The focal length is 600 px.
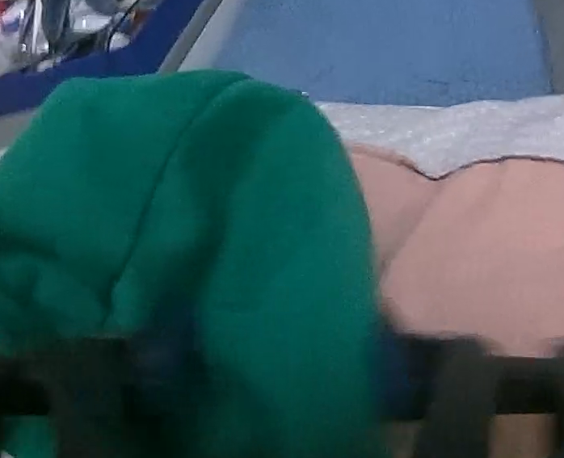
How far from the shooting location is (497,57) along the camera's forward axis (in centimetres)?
54.1

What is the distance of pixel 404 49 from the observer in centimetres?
61.1

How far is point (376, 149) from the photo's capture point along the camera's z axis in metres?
0.255

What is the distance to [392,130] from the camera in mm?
260

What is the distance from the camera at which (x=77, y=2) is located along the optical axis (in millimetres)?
771

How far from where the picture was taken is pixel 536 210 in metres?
0.204

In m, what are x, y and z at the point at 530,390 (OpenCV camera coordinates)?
(0.036, 0.024, 0.080)

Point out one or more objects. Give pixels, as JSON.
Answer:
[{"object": "hoodie", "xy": [183, 232]}]

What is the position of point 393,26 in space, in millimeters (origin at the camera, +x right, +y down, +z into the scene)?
(129, -230, 651)

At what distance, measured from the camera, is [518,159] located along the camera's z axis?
0.729 ft

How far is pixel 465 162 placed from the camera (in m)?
0.232

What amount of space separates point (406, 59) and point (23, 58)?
1.741ft
